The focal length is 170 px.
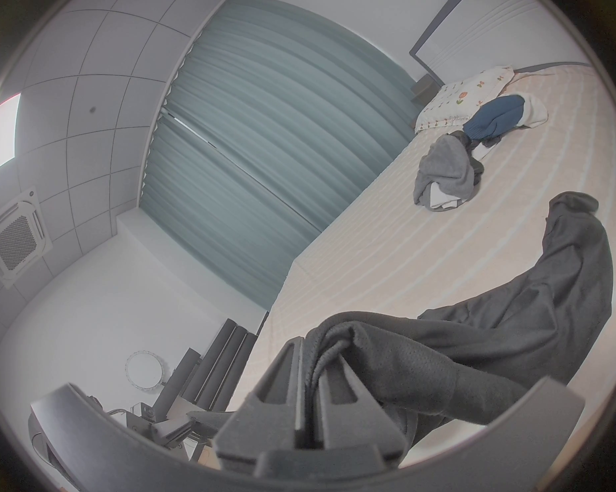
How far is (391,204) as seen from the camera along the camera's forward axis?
698 mm

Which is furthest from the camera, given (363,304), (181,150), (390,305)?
(181,150)

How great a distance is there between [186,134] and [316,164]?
1573 mm

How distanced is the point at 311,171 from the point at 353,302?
1.363 metres

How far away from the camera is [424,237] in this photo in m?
0.406

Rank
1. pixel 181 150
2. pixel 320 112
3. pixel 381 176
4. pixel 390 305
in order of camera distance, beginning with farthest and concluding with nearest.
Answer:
1. pixel 181 150
2. pixel 320 112
3. pixel 381 176
4. pixel 390 305

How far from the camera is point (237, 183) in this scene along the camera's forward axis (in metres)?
1.704

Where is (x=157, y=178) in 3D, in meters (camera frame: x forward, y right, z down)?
(1.825, -2.096, -0.964)

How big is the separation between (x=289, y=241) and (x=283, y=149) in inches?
37.92

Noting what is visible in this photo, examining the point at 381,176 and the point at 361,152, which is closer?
the point at 381,176

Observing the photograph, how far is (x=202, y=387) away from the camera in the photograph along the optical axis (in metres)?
1.386

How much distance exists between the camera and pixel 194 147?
1.563 m

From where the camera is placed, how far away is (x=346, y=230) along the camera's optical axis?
38.51 inches

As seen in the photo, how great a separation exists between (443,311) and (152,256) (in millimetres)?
2970

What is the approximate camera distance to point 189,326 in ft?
6.527

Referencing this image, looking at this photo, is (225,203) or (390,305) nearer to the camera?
(390,305)

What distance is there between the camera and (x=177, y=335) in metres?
1.803

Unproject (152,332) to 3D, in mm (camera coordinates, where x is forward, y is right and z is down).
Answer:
(1604, -2048, 1134)

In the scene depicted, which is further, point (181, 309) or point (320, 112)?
point (181, 309)

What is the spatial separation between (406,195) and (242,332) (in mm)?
2492

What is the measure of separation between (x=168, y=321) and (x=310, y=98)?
3102 mm

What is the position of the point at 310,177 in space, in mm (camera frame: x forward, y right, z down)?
(1564, 22, -647)

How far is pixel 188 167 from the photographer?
5.537 ft
